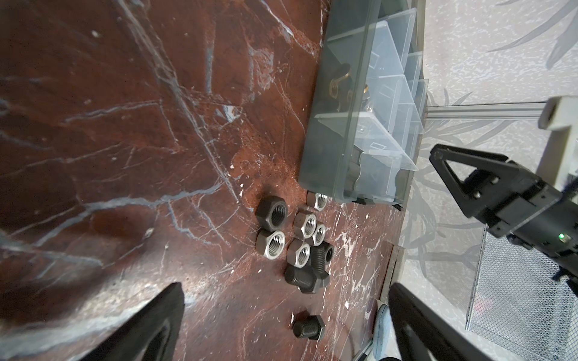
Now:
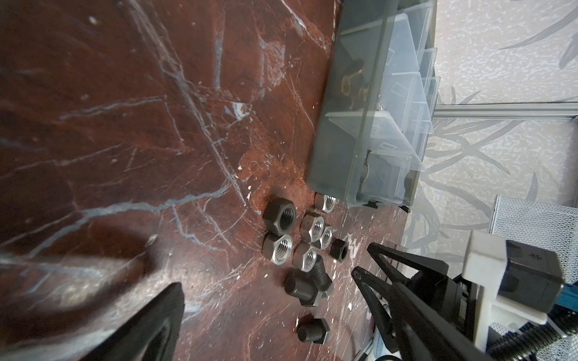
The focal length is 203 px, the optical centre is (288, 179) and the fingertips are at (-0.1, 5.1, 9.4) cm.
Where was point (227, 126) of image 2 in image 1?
[219, 127]
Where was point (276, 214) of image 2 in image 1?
[268, 210]
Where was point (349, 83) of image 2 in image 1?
[336, 86]
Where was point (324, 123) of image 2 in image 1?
[314, 124]
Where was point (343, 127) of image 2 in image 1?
[332, 127]
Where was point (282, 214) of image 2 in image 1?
[273, 210]
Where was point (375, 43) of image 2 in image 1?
[359, 48]
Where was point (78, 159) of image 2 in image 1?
[81, 157]
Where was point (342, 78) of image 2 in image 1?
[330, 81]
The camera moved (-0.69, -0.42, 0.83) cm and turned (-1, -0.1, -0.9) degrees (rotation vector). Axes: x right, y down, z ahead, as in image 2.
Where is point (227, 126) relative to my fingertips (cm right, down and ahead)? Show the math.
Same point in image 1: (219, 127)
Lens distortion: small
Without the rotation = (219, 127) rotated by (1, 0.1, 0.9) degrees = (220, 122)
Disparity in x = 220 - 227 = -7 px, too small to triangulate
Estimated depth ≈ 11.8 cm
Right of the camera ≈ -3.5 cm
Down from the camera ≈ -2.9 cm
From the fingertips = (right, down, depth) - fingertips = (-3.5, -2.9, 11.8) - (-0.1, 5.1, 9.4) = (-3.4, -8.0, 2.4) cm
Is that point where the fingertips would close? no
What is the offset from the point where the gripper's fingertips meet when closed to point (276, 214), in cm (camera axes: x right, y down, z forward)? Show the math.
Same point in image 1: (268, 210)
Lens distortion: small
Without the rotation = (268, 210) rotated by (1, 0.1, 0.9) degrees = (268, 206)
Disparity in x = 268 - 276 = -8 px, too small to triangulate
Estimated depth ≈ 14.8 cm
Right of the camera ≈ -0.8 cm
Down from the camera ≈ 2.3 cm
From the fingertips = (right, down, depth) - fingertips = (-0.8, 2.3, 14.8) - (-0.1, 5.1, 9.4) = (-0.7, -2.8, 5.4) cm
Is that point where the fingertips would close? no
